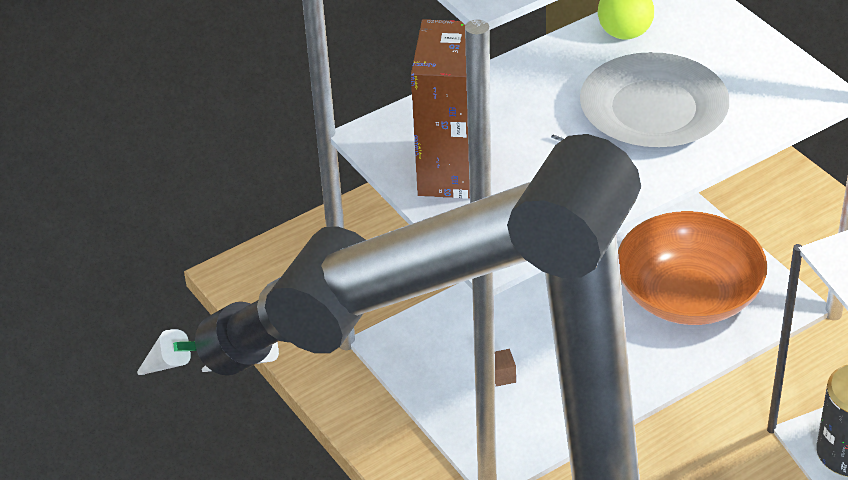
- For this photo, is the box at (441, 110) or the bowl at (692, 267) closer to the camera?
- the box
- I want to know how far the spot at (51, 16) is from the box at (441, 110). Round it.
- 2.5 m
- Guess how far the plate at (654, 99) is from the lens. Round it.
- 1.9 m
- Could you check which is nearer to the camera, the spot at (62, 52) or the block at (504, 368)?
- the block at (504, 368)
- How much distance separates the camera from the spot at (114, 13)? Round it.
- 4.0 m
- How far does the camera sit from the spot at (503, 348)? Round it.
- 2.1 m
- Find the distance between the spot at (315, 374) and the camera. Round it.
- 2.1 m
